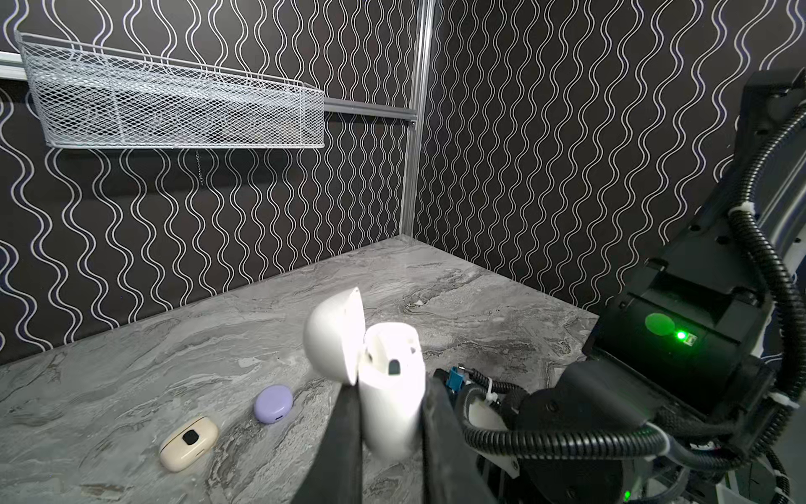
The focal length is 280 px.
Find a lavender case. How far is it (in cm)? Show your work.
Position in the image: (273, 404)
Endpoints: (261, 392), (285, 416)
Apparent size = sqrt((285 - 261)^2 + (416 - 392)^2) = 34 px
True size ≈ 4.7 cm
Depth = focal length * true size / apparent size = 280 * 4.7 / 34 = 38.7 cm
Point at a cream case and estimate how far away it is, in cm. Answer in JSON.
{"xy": [187, 444], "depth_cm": 32.4}
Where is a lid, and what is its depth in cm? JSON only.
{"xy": [336, 337], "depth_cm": 8.2}
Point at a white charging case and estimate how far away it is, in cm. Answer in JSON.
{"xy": [393, 418], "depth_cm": 7.8}
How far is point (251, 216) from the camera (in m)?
0.67
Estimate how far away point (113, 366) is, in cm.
43.4
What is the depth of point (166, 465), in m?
0.31
